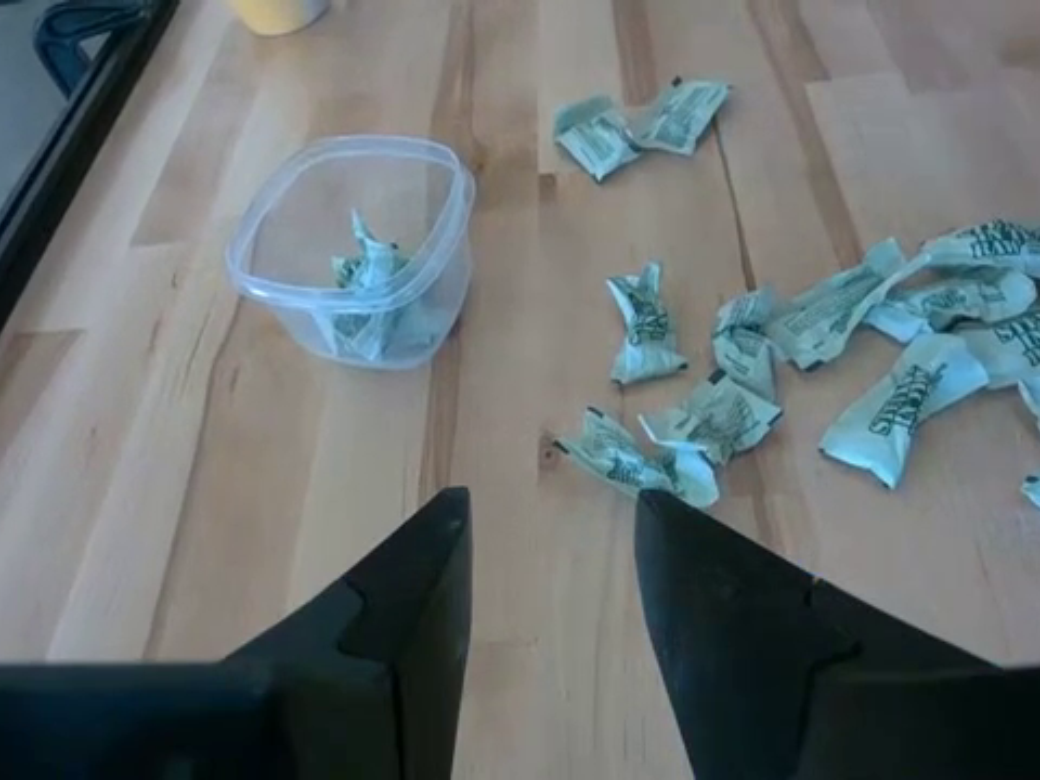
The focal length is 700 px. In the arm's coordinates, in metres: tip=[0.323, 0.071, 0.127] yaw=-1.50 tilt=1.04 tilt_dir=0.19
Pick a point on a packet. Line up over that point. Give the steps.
Packet: at (934, 378)
Where the gripper would land: (612, 721)
Error right in the picture ≈ 0.118 m
Error up in the picture ≈ 0.096 m
Picture right, in the arm's axes = (cos(yaw), sin(yaw)) = (cos(-1.50), sin(-1.50)) = (0.071, -0.997)
Picture up, in the arm's axes = (-sin(yaw), cos(yaw)) = (0.997, 0.071)
Move = error right × picture right + error up × picture up = 0.118 × (0.071, -0.997) + 0.096 × (0.997, 0.071) = (0.104, -0.111) m
Goal = tip + move = (0.323, 0.071) + (0.104, -0.111) = (0.427, -0.040) m
Length of the move = √(0.104² + (-0.111)²) = 0.152 m
Lined up before moving (within 0.02 m)? 0.152 ≥ 0.02, so no
